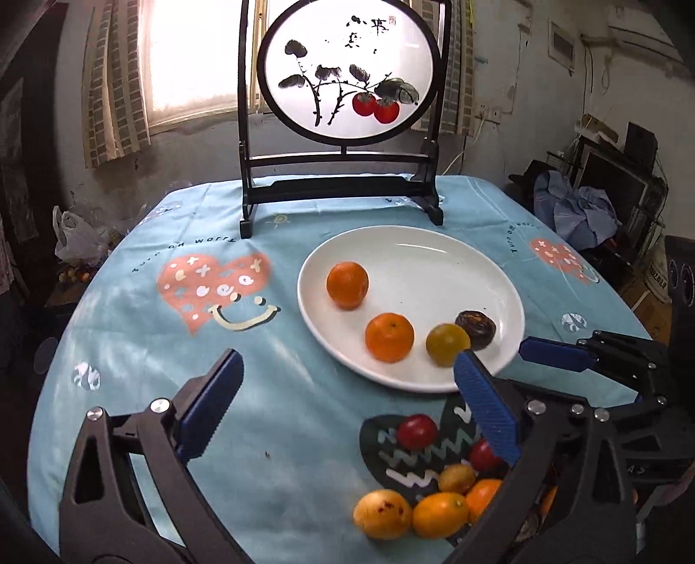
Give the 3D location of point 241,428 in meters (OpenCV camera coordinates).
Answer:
(-0.086, 0.124, 0.178)

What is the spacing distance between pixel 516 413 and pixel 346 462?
15.2 cm

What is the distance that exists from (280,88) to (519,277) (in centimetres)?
48.5

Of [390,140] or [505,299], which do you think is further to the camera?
[390,140]

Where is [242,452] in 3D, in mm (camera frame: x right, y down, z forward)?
(-82, 138, 163)

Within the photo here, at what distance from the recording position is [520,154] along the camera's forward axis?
1.102 metres

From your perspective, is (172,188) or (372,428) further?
(172,188)

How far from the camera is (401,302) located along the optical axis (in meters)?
0.299

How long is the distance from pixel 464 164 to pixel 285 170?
81.4 centimetres

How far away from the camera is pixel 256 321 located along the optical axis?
26.6cm

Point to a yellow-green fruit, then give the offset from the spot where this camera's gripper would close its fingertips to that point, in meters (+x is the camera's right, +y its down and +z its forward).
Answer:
(446, 345), offset (0.087, 0.027, 0.087)

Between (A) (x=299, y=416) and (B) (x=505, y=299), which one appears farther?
(B) (x=505, y=299)

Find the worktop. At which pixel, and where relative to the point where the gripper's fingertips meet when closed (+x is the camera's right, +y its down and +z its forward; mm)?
[143,347], offset (-218, 43, 86)

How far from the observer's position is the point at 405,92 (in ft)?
1.180

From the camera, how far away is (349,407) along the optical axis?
0.201 metres

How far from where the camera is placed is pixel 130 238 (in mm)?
368

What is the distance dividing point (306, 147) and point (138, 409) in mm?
1026

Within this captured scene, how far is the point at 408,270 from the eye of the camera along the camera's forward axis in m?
0.344

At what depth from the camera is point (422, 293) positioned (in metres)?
0.313
